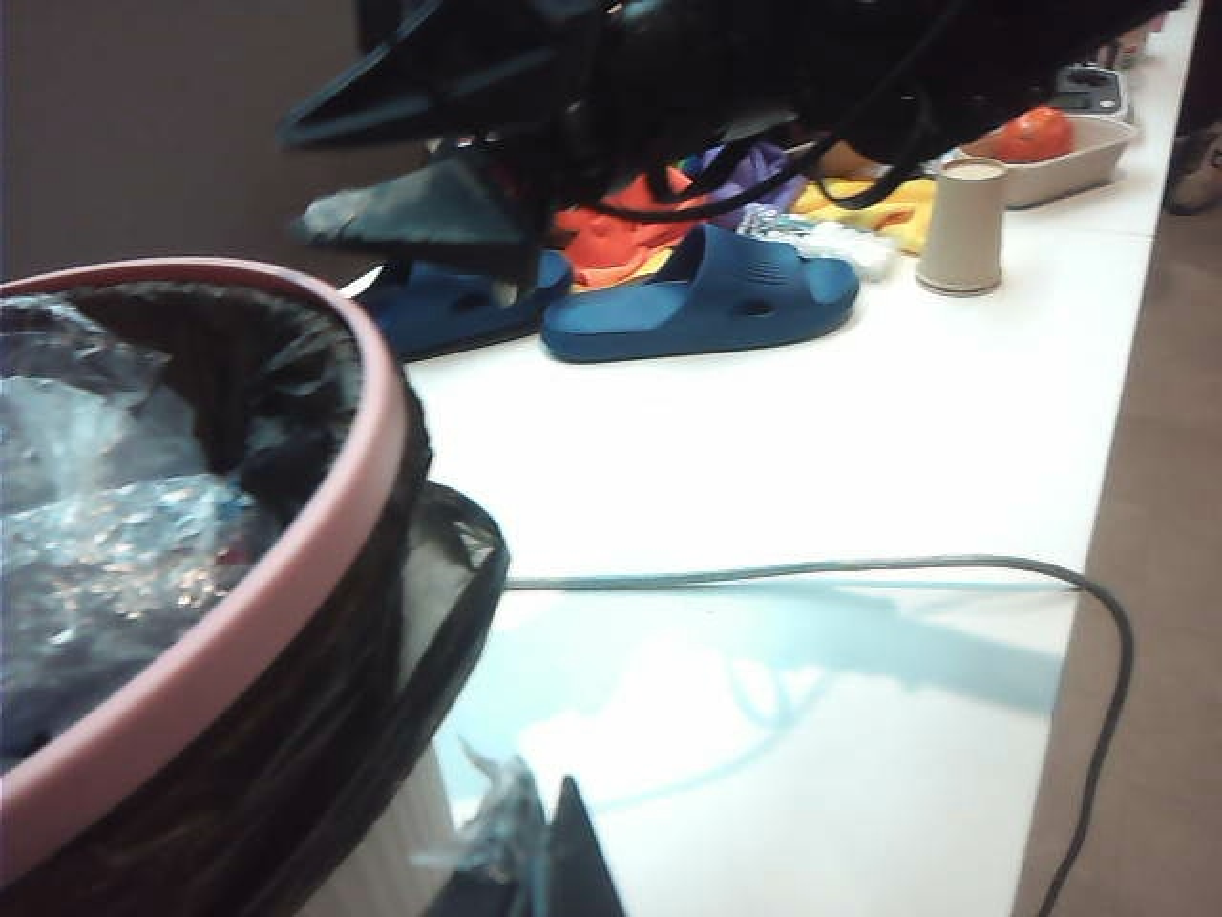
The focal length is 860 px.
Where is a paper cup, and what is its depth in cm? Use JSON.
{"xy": [961, 262], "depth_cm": 76.5}
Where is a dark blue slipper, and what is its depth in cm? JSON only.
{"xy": [732, 291], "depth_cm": 72.8}
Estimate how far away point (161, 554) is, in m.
0.174
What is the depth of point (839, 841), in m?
0.387
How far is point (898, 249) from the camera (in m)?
0.858
